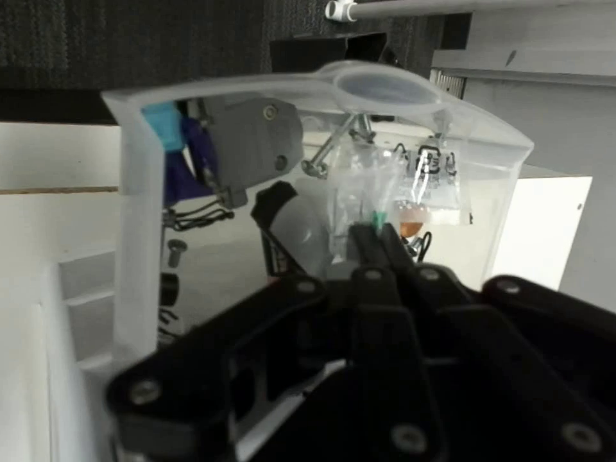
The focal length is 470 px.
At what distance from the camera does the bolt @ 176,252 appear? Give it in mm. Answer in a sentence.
The camera is separated from the bolt @ 176,252 by 168 mm.

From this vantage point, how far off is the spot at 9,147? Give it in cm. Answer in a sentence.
From the viewpoint of this photo, the spot at 9,147 is 48.3 cm away.

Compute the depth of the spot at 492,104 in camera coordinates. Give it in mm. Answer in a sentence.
The camera is separated from the spot at 492,104 by 1395 mm.

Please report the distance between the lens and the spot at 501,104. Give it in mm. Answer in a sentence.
Looking through the camera, the spot at 501,104 is about 1369 mm away.

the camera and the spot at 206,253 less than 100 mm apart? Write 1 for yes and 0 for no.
0

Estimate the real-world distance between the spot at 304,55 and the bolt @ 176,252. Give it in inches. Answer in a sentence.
From the spot at 304,55 to the bolt @ 176,252 it is 36.4 in.

